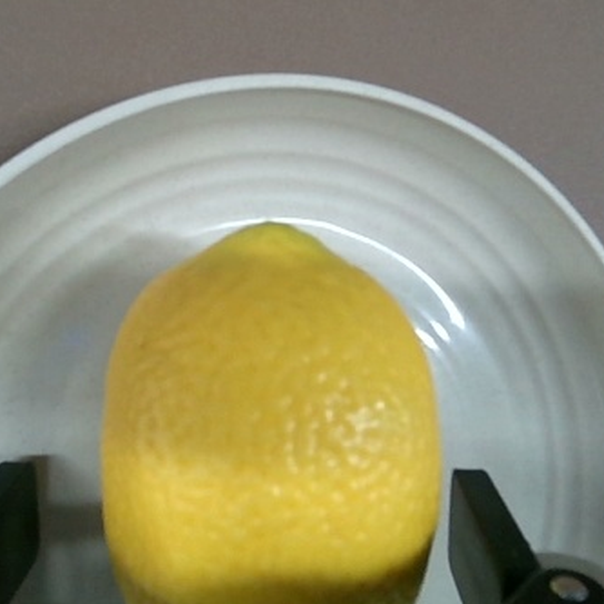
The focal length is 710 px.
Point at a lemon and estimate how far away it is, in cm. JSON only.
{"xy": [272, 432], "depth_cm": 10.4}
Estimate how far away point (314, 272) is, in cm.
11.7
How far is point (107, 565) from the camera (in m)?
0.152
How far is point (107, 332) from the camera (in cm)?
15.4
